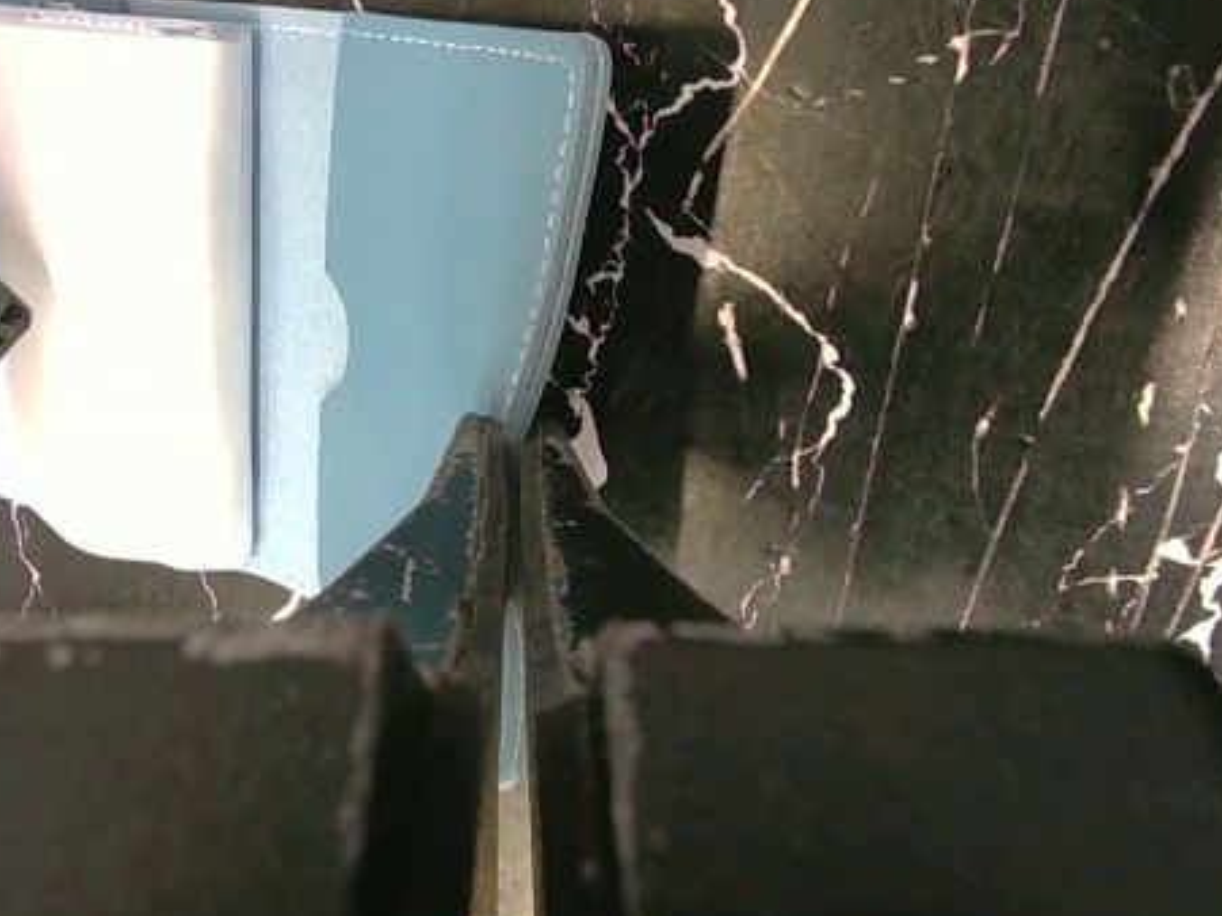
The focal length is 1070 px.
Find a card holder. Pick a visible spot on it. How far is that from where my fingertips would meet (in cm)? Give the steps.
Where the fingertips would meet: at (518, 453), depth: about 14.9 cm
Card holder: at (421, 153), depth: about 16.3 cm
Ahead = object depth - fingertip depth = 16.3 - 14.9 = 1.4 cm
Right of the fingertips: about -1.5 cm
Down from the fingertips: about -4.4 cm
Distance = sqrt(ahead^2 + right^2 + down^2) = sqrt(1.4^2 + (-1.5)^2 + (-4.4)^2) = 4.9 cm
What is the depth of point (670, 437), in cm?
15.9
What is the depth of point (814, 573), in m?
0.154
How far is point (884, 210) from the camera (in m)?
0.138
